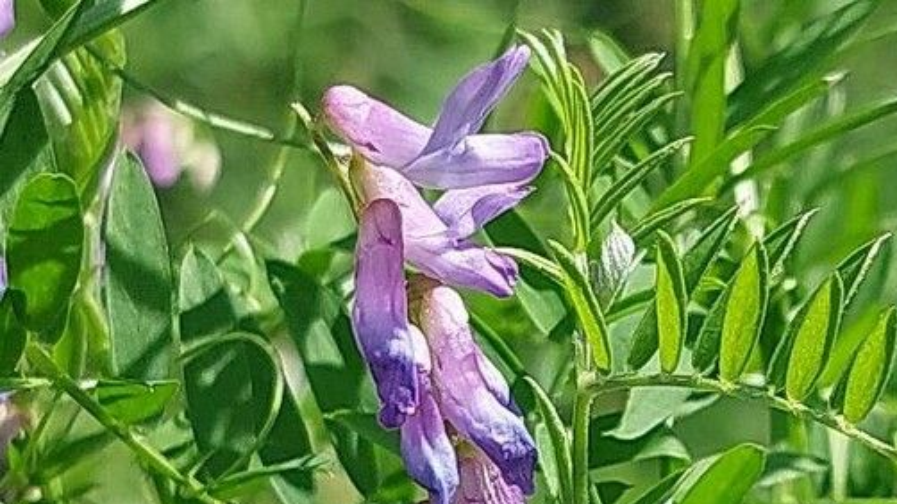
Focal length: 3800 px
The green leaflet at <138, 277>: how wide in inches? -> 0.2 inches
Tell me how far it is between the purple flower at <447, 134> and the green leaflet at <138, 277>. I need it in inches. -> 2.0 inches
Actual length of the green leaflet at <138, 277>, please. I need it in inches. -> 0.8 inches
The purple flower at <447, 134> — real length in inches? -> 0.6 inches
